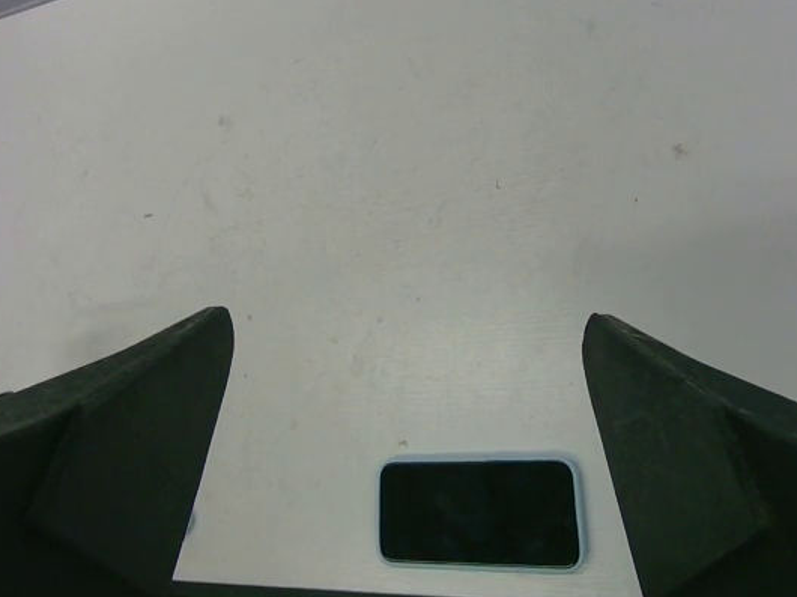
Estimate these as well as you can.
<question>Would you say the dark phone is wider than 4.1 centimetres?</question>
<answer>Yes.</answer>
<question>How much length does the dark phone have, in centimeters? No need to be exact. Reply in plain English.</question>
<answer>The real-world length of the dark phone comes to approximately 15 centimetres.</answer>
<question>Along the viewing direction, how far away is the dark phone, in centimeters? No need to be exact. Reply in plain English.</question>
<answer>The camera sees the dark phone at a depth of 43 centimetres.</answer>
